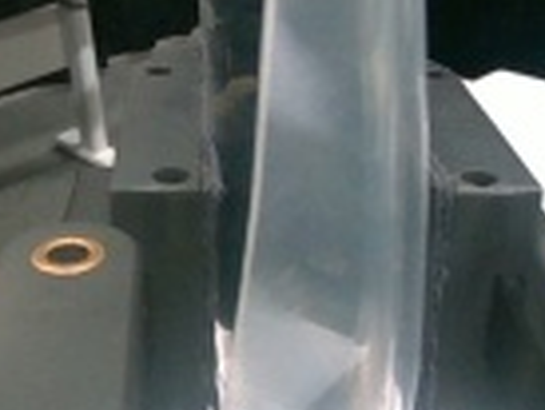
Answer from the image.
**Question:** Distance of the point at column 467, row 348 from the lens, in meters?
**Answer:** 0.090 m from the camera.

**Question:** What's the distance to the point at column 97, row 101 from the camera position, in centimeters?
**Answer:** The point at column 97, row 101 sits about 197.6 cm away.

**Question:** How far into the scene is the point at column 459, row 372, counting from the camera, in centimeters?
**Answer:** Estimated at 9.1 cm.

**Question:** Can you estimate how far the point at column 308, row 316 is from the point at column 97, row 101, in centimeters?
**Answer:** Estimated: 195.6 cm.

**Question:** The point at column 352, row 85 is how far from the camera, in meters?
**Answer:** I'd estimate 0.071 m.

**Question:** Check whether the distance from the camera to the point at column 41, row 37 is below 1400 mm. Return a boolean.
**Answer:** False

